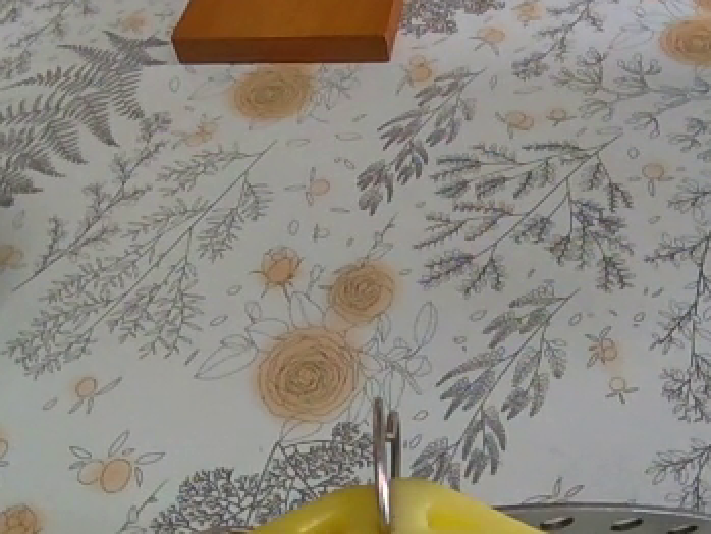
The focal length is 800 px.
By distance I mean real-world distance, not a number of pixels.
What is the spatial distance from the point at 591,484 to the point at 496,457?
1.27 inches

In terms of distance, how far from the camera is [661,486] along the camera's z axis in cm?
25.8

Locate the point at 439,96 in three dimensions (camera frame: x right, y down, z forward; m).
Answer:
(0.042, -0.085, 0.393)

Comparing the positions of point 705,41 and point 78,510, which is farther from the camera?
point 705,41

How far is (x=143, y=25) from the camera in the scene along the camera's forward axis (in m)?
0.472

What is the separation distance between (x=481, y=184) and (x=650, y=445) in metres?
0.136

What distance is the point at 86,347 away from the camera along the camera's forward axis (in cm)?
32.9

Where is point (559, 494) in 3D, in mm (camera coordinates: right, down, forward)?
(67, 75, 262)

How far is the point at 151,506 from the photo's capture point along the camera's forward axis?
28.1 cm

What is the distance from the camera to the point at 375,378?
0.300 metres

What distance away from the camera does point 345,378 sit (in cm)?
30.2

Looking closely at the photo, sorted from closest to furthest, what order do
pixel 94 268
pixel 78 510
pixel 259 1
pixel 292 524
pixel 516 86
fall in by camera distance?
pixel 292 524
pixel 78 510
pixel 94 268
pixel 516 86
pixel 259 1

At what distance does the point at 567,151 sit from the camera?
1.171ft

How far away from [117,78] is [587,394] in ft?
1.011

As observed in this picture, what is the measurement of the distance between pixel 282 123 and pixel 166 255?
0.093 m

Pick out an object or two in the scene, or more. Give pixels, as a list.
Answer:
- thin keyring [384, 447]

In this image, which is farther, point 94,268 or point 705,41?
point 705,41

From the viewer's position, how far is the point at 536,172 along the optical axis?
35.2cm
